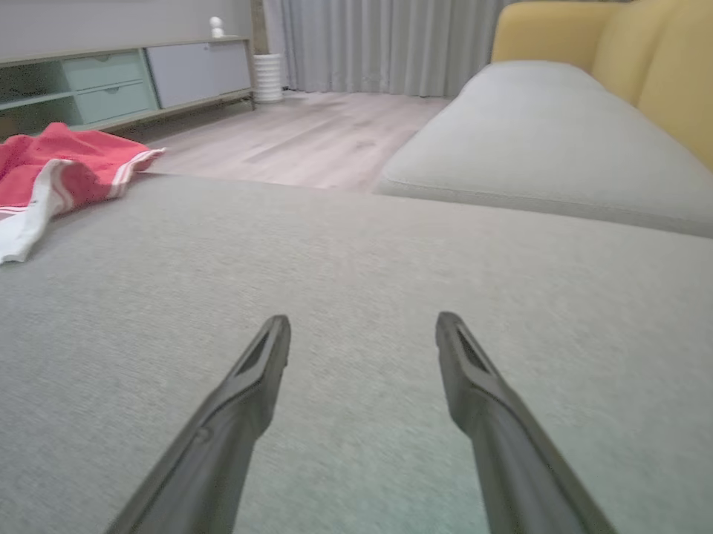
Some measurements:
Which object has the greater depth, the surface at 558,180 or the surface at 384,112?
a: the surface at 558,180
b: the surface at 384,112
b
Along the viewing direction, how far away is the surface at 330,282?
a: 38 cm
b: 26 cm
b
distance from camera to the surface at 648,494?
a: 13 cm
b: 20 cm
a
